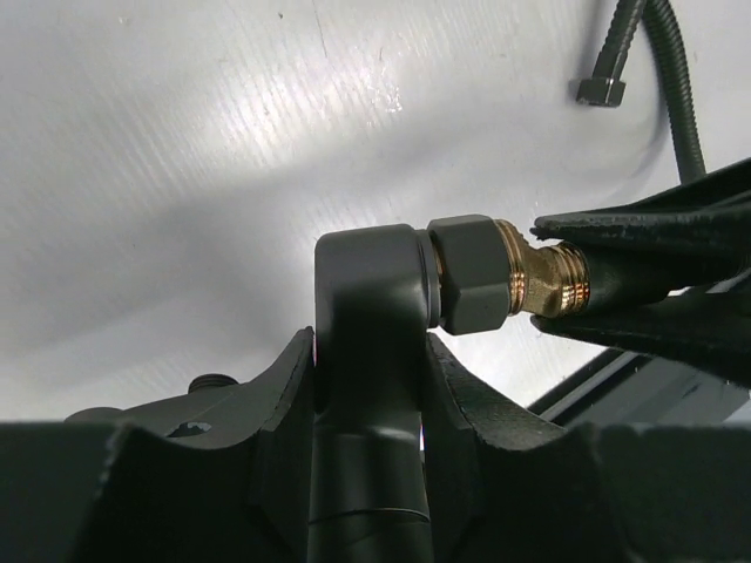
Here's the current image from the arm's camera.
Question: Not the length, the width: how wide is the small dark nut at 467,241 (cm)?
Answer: 1.7cm

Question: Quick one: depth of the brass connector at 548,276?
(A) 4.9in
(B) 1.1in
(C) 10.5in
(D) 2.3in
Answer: A

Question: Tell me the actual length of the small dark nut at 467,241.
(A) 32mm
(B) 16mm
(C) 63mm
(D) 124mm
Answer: A

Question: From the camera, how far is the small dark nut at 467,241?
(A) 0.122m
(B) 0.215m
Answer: A

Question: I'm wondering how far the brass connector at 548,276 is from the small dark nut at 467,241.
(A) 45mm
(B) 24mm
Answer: B

